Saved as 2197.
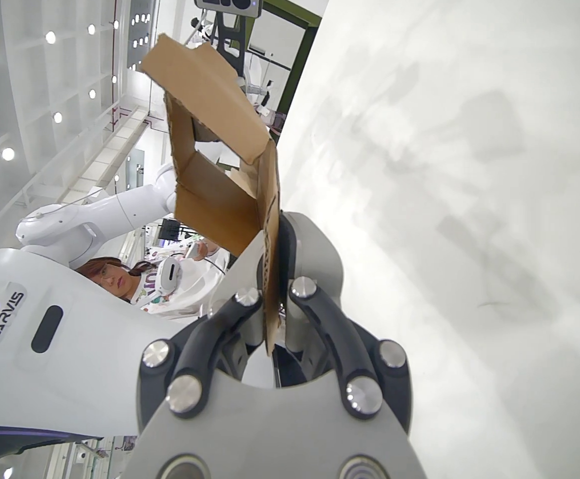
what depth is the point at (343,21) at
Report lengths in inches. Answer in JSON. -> {"result_in": 16.3}
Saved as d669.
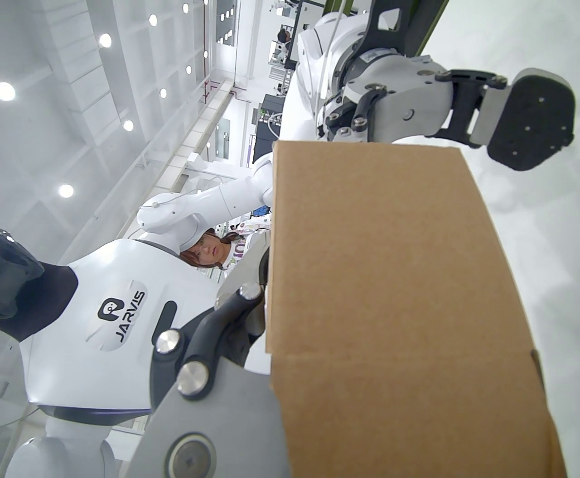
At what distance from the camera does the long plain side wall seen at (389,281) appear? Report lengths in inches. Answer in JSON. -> {"result_in": 2.5}
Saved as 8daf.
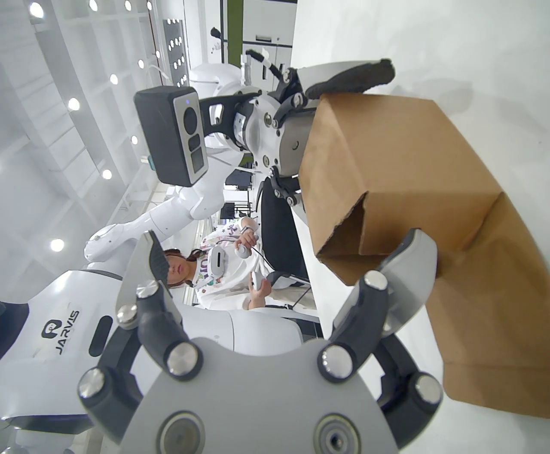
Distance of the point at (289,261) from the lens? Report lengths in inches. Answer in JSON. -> {"result_in": 33.6}
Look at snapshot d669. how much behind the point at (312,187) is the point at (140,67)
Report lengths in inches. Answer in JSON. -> {"result_in": 172.6}
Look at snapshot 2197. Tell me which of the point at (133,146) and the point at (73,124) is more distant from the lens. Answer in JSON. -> {"result": "point at (133,146)"}
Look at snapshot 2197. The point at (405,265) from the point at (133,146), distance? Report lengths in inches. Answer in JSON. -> {"result_in": 293.3}
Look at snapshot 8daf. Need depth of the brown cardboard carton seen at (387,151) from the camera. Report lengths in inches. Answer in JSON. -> {"result_in": 4.0}
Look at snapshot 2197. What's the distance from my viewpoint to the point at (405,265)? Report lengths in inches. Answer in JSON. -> {"result_in": 10.3}
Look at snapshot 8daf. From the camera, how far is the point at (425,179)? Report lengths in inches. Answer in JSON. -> {"result_in": 3.7}
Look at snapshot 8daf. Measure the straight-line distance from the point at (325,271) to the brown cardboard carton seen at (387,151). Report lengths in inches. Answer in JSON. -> {"result_in": 11.2}
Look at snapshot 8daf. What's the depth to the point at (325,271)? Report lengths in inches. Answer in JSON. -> {"result_in": 13.9}
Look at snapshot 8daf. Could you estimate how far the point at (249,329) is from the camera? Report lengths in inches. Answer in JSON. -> {"result_in": 19.3}
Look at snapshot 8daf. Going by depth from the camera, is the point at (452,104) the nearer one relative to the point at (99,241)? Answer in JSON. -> {"result": true}
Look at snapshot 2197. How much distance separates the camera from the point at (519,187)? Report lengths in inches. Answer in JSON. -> {"result_in": 6.6}
